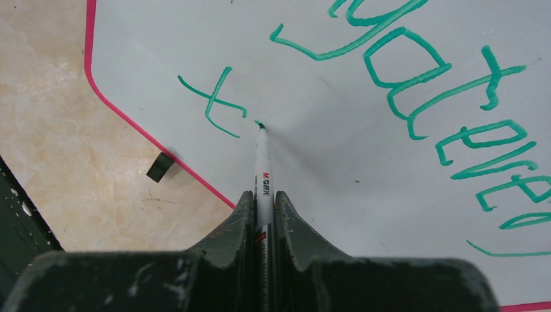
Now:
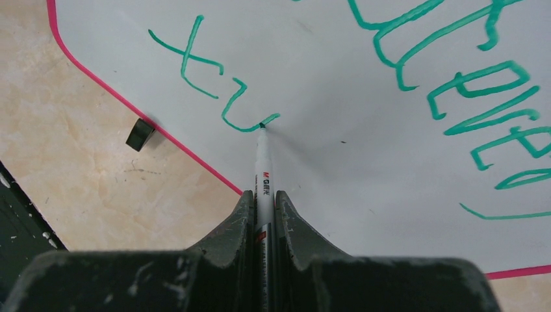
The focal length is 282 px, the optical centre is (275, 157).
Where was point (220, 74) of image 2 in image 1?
[243, 117]
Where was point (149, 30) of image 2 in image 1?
[178, 76]
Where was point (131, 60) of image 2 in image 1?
[158, 100]
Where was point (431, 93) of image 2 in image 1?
[439, 142]
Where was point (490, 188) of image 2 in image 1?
[495, 228]
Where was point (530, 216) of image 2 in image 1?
[533, 254]
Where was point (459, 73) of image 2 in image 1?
[464, 127]
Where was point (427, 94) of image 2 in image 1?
[435, 143]
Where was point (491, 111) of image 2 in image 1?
[494, 160]
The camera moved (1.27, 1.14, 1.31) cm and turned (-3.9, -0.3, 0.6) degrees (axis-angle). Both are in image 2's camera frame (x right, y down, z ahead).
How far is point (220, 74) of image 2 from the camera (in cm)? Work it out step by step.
Match in image 1: (243, 117)
Lens distortion: small
Without the rotation = (243, 117) rotated by (3.9, 0.3, -0.6) degrees = (244, 98)
Parallax in x = 244 − 220 = 24 px
Pixels from centre = 244 − 275 = -31 px
Depth = (focal length × move right − pixels from centre × move ahead) / parallax = (282 × 1.27 − (-31) × 1.31) / 24 = (358.14 − (-40.61)) / 24 = 398.75 / 24 = 16.6 cm
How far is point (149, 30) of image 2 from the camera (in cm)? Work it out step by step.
Match in image 1: (178, 76)
Lens distortion: small
Without the rotation = (178, 76) rotated by (3.9, 0.3, -0.6) degrees = (177, 56)
Parallax in x = 177 − 149 = 28 px
Pixels from centre = 177 − 275 = -98 px
Depth = (focal length × move right − pixels from centre × move ahead) / parallax = (282 × 1.27 − (-98) × 1.31) / 28 = (358.14 − (-128.38)) / 28 = 486.52 / 28 = 17.4 cm
